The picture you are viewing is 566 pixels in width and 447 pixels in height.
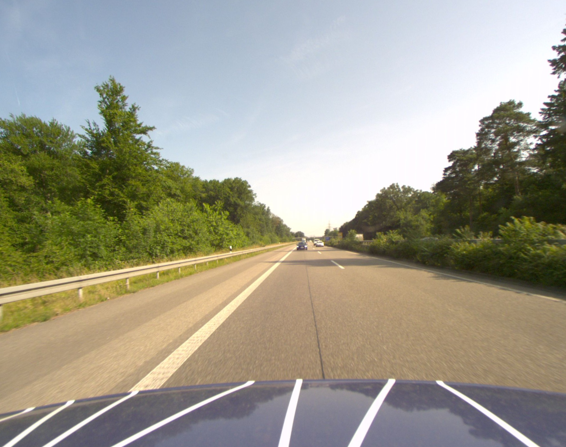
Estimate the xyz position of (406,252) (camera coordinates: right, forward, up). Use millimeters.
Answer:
(8421, 17980, -1962)

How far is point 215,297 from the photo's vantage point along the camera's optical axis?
331 inches

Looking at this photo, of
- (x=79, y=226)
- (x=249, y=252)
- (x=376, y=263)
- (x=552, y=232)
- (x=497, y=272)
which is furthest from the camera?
(x=249, y=252)

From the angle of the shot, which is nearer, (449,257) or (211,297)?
(211,297)

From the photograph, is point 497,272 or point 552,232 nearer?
point 552,232

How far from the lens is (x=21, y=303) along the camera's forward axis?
603 cm

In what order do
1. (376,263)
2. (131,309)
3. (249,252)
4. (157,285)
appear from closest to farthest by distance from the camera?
(131,309) → (157,285) → (376,263) → (249,252)

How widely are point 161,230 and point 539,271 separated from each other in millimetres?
19866

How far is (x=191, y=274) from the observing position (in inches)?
547

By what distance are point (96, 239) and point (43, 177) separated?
41.4m

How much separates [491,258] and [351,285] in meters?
5.13

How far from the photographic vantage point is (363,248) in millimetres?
32136

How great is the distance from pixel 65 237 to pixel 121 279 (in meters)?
5.92

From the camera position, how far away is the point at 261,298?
26.3ft

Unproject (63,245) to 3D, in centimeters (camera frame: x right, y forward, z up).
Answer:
(-869, 1145, -91)

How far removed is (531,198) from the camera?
1419 inches

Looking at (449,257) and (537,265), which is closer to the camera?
(537,265)

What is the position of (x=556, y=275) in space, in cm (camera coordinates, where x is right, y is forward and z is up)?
(744, 686, -142)

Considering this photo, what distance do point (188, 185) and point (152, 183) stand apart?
3271 centimetres

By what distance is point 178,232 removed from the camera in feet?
67.9

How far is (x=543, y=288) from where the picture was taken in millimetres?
7016

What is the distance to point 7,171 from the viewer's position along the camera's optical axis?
32222mm

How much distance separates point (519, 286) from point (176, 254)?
1854cm
